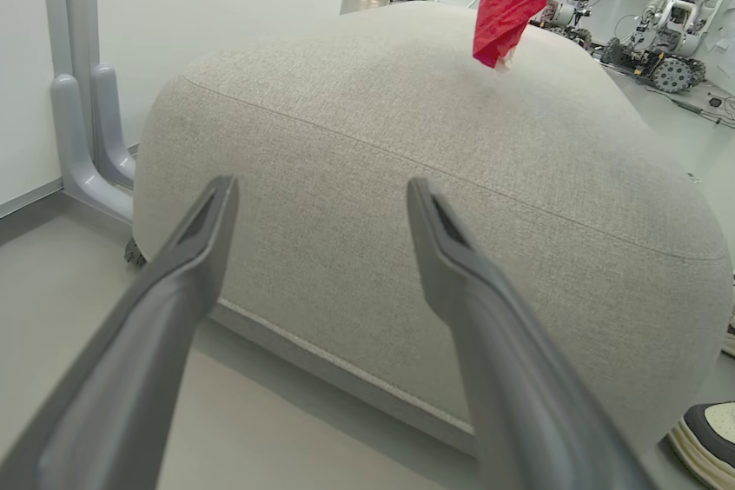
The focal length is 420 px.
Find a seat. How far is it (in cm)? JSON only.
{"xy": [413, 154], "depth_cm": 35.5}
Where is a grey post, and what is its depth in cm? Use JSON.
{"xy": [79, 68], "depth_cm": 62.9}
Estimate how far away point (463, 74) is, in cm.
45.9
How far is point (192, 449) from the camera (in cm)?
44.0
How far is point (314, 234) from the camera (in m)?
0.381
